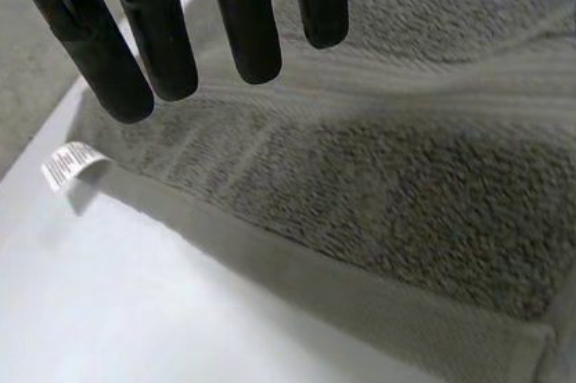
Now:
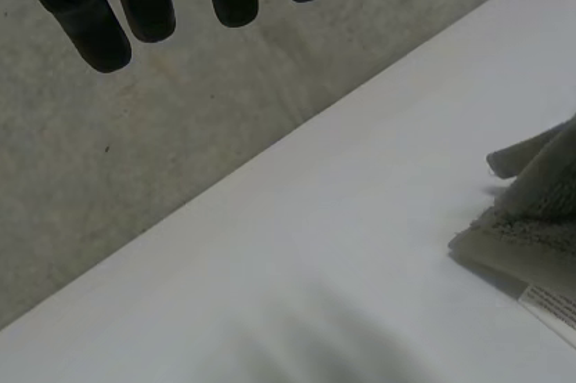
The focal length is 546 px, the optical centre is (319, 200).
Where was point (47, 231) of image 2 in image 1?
out of view
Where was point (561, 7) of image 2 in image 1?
out of view
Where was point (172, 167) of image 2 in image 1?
[32, 66]
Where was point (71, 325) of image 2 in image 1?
out of view
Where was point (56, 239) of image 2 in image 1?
out of view
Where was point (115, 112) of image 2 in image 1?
out of view
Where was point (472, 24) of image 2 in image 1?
out of view
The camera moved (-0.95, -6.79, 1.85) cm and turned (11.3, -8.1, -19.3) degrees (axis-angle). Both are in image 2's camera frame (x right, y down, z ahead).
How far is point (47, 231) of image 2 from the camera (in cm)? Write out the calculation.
Match in image 1: out of view, so can't triangulate
Depth by eye ≈ 57.9 cm
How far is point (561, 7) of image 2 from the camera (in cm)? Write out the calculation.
Match in image 1: out of view, so can't triangulate
Depth by eye ≈ 58.3 cm
